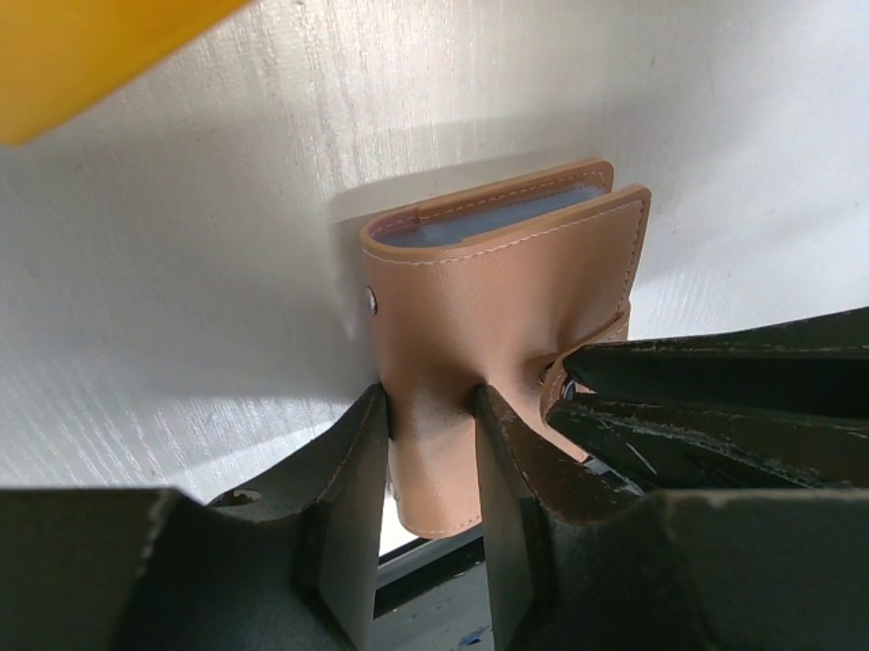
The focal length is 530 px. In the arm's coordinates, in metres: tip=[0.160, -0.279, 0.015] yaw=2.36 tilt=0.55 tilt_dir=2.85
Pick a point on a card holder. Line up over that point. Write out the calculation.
Card holder: pixel (496, 277)
Where the gripper would land: (431, 395)
Error right in the image ≈ 0.013 m
Error up in the image ≈ 0.040 m
Image right, in the arm's axes = (cos(yaw), sin(yaw)) = (cos(2.36), sin(2.36)) = (-0.710, 0.704)
Image up, in the arm's axes = (-sin(yaw), cos(yaw)) = (-0.704, -0.710)
Move = error right × image right + error up × image up = 0.013 × (-0.710, 0.704) + 0.040 × (-0.704, -0.710) = (-0.037, -0.019) m
New position = tip + move = (0.160, -0.279) + (-0.037, -0.019) = (0.123, -0.298) m
Length of the move = √((-0.037)² + (-0.019)²) = 0.042 m
Already lined up (within 0.02 m)? 0.042 ≥ 0.02, so no
